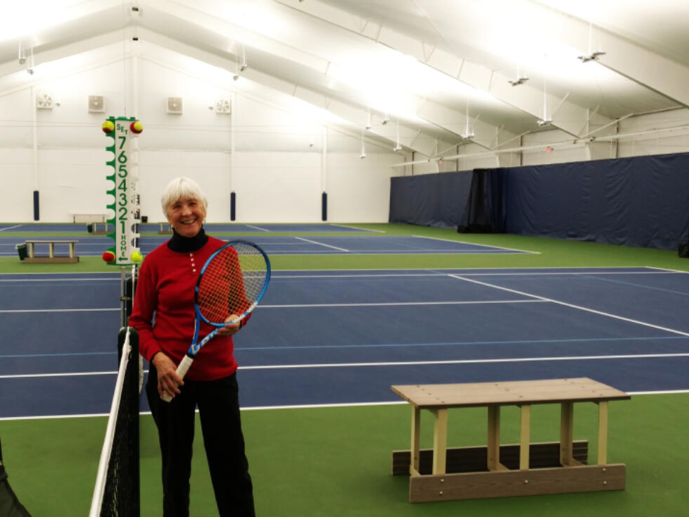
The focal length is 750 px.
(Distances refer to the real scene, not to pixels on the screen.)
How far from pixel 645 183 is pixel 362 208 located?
20787 mm

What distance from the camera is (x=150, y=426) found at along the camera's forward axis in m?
5.08

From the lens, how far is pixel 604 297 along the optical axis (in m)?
11.5

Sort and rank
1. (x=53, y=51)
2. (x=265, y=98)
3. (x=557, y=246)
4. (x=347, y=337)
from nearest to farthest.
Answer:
(x=347, y=337) < (x=557, y=246) < (x=53, y=51) < (x=265, y=98)

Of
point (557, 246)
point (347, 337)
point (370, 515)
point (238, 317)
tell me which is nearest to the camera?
point (238, 317)

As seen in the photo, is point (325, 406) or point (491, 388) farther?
point (325, 406)

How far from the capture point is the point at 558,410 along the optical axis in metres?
5.55

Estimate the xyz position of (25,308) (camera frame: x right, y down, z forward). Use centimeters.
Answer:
(-429, 67, 1007)

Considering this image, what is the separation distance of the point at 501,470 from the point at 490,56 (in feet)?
62.7

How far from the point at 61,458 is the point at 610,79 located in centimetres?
1999

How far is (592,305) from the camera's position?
10690 mm

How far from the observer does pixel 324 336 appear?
8.33 m

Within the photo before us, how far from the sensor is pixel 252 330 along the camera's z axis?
8.64 meters

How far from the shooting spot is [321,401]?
5.71 meters

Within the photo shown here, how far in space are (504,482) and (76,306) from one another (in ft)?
25.6

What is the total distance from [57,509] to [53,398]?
2183 millimetres

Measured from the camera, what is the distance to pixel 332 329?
28.6 feet

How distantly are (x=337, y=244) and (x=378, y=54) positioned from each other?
636 centimetres

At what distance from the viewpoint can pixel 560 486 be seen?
4016 millimetres

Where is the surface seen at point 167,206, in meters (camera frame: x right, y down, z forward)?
(-0.70, -0.21, 2.99)

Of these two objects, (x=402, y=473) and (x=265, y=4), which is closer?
(x=402, y=473)

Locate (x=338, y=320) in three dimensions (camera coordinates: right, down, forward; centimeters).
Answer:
(-8, 76, 937)

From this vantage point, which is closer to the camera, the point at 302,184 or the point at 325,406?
the point at 325,406
